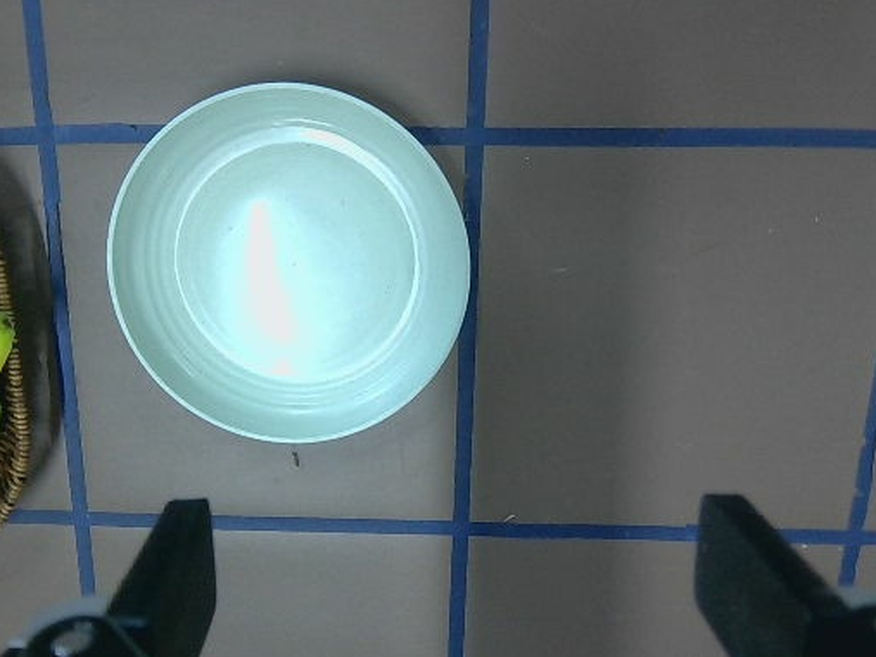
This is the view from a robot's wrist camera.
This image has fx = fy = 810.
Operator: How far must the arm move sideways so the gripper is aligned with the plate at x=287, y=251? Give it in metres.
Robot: Approximately 0.079 metres left.
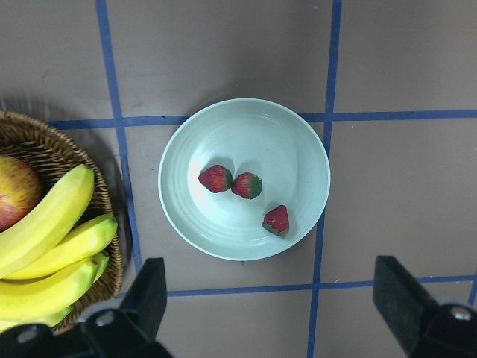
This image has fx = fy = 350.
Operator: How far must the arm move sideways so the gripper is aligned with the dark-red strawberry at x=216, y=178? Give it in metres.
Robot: Approximately 0.047 metres left.
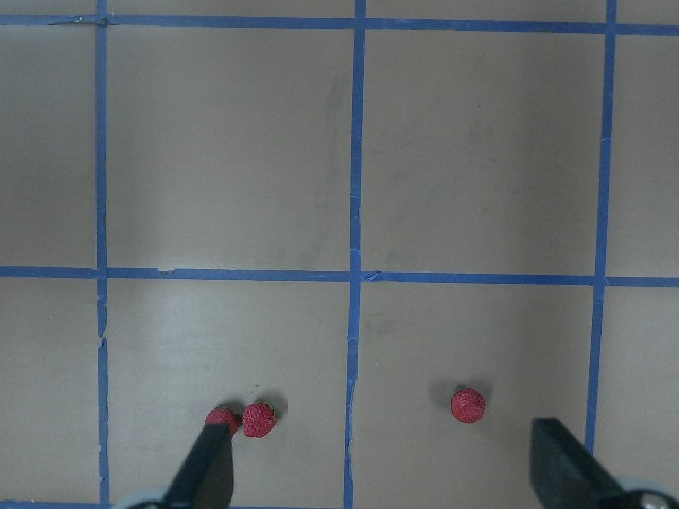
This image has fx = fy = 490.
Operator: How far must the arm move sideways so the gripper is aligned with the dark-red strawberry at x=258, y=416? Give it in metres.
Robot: Approximately 0.091 metres left.
